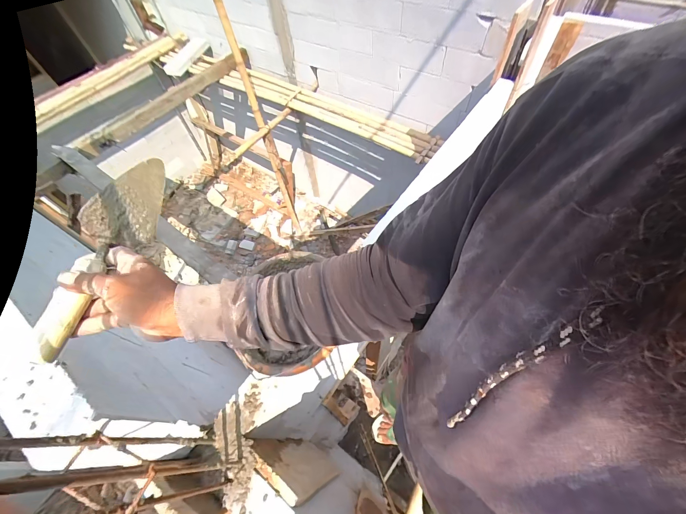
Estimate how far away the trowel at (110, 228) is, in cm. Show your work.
Edge pixels: (160, 160), (40, 361)
Real span ≈ 30.9 cm
Span in the image = √((160 - 40)² + (361 - 160)²) = 234 px
Focal length ≈ 290 px
Depth = focal length × real span / span in the image = 290 × 30.9 / 234 = 38.3 cm
